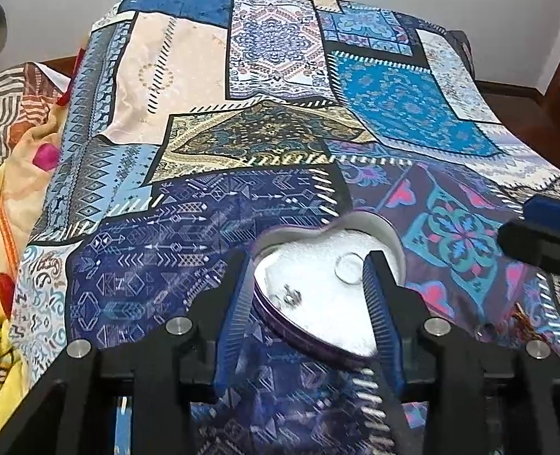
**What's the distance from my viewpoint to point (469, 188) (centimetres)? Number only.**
30.6

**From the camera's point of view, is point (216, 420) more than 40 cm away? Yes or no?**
No

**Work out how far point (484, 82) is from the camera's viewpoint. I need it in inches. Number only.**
63.9

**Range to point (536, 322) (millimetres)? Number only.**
240

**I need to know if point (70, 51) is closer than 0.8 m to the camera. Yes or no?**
No

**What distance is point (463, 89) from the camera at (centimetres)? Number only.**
58.9

